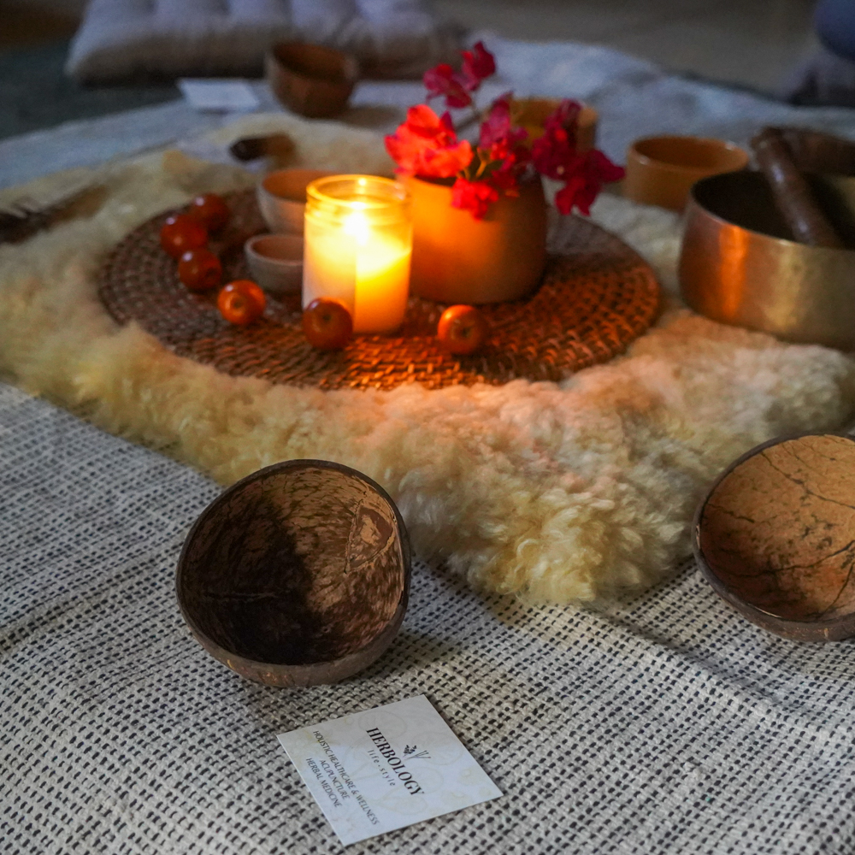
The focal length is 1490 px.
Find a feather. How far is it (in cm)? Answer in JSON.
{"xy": [30, 219], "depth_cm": 112.2}
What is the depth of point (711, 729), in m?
0.718
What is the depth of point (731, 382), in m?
0.922
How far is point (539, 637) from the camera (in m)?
0.770
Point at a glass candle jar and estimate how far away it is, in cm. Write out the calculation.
Location: (359, 248)
Opposite edges: (347, 175), (373, 332)
Span in pixels = sqrt((373 - 347)^2 + (332 - 175)^2) = 159 px
Actual span: about 9.7 cm
Depth = focal length * actual span / span in pixels = 1490 * 9.7 / 159 = 90.9 cm
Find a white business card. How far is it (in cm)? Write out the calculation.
Location: (386, 769)
Opposite edges: (291, 759), (490, 780)
Span in pixels = sqrt((490 - 291)^2 + (780 - 759)^2) = 200 px
Actual span: about 9.2 cm
Depth = focal length * actual span / span in pixels = 1490 * 9.2 / 200 = 68.5 cm
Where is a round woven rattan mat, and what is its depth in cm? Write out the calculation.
Location: (277, 345)
Opposite edges: (109, 309), (651, 318)
Span in pixels = sqrt((651 - 109)^2 + (318 - 309)^2) = 542 px
Actual span: about 35.0 cm
Depth = focal length * actual span / span in pixels = 1490 * 35.0 / 542 = 96.2 cm
